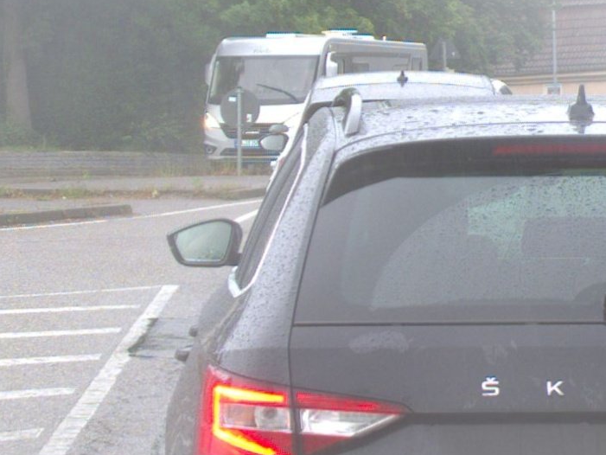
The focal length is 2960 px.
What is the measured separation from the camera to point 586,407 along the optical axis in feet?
17.2

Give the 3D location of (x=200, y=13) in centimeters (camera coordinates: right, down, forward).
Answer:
(-200, -411, 5754)

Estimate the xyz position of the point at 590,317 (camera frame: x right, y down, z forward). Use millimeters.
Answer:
(515, 161, 5305)

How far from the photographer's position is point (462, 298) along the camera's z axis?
5327mm

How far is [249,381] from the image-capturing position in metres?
5.34

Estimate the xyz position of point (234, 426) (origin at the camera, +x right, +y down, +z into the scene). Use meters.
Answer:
(-0.12, 0.36, 5.42)

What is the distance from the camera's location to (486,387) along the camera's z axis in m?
5.30

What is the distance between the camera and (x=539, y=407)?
5.24 metres

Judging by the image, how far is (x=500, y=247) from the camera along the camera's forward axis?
5.28m

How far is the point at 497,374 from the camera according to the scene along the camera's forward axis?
209 inches

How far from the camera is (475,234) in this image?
17.2ft

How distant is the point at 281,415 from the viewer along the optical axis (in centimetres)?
534
